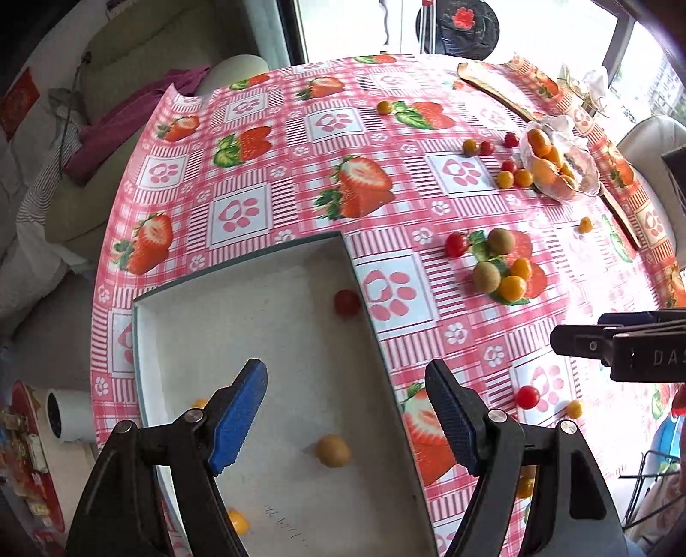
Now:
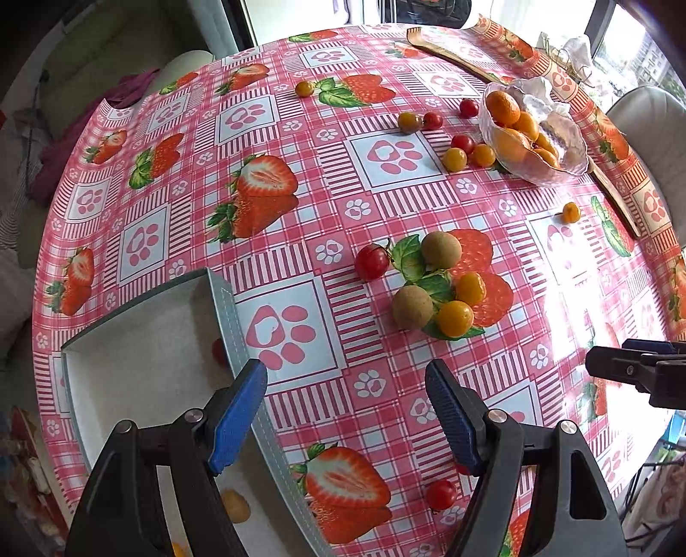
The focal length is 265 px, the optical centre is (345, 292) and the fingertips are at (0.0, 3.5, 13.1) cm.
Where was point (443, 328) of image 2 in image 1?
[505, 295]
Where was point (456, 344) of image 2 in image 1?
[512, 308]
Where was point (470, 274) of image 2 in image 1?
[521, 259]
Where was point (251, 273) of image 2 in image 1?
[362, 245]
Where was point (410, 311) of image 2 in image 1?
[485, 280]
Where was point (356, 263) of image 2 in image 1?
[446, 245]
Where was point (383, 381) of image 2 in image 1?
[466, 332]
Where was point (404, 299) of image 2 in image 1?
[481, 271]
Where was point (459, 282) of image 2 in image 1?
[513, 265]
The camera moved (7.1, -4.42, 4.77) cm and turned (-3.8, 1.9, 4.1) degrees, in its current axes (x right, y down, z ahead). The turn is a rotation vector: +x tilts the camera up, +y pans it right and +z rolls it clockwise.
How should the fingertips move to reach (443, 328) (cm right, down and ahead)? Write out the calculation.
Same point in image 1: (505, 295)
Lens distortion: too large to triangulate
Depth ~ 15.6 cm
Right of the camera ~ 6.1 cm
Down from the camera ~ 2.3 cm
Offset = (right, down, depth) - fingertips = (6.1, 2.3, 15.6) - (0.0, 3.5, 13.1) = (6.1, -1.2, 2.5) cm
Between the fingers? no
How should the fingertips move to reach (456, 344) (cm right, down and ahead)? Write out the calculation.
Same point in image 1: (512, 308)
Lens distortion: large, but it has little effect on this depth
Without the rotation = (512, 308) rotated by (3.8, -1.9, -4.1) degrees = (500, 279)
Parallax in y = 279 - 344 = -65 px
Pixels from centre = 279 - 292 = -13 px
Depth = (focal length * move down - pixels from centre * move ahead) / parallax = (265 * (-4.42) - (-13) * 4.77) / (-65) = (-1171.3 - (-62.01)) / (-65) = -1109.29 / (-65) = 17.1 cm
Right of the camera ~ 7.7 cm
Down from the camera ~ 3.6 cm
Offset = (right, down, depth) - fingertips = (7.7, 3.6, 17.1) - (0.0, 3.5, 13.1) = (7.7, 0.1, 4.0) cm
Between the fingers? no
